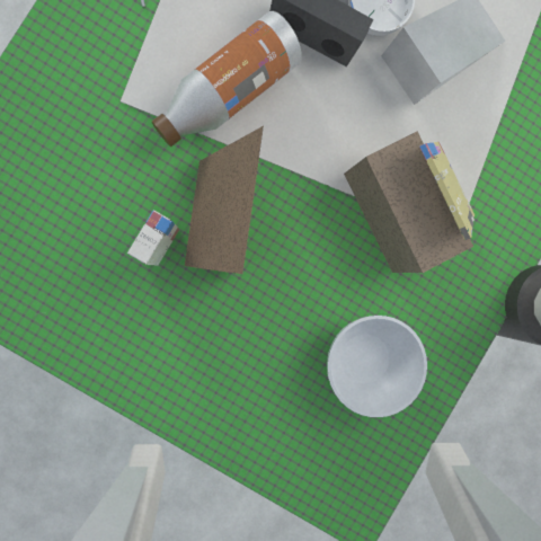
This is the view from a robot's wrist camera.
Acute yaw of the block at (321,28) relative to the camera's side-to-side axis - 26°
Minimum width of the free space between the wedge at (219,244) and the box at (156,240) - 0.4 inches
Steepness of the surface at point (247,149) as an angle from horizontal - 69°
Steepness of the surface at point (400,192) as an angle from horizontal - 0°
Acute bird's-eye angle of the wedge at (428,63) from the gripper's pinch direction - 35°
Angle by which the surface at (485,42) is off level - 24°
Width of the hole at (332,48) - 1.0 inches
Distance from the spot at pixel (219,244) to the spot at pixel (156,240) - 2.2 inches
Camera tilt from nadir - 7°
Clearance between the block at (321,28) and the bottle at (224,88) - 0.4 inches
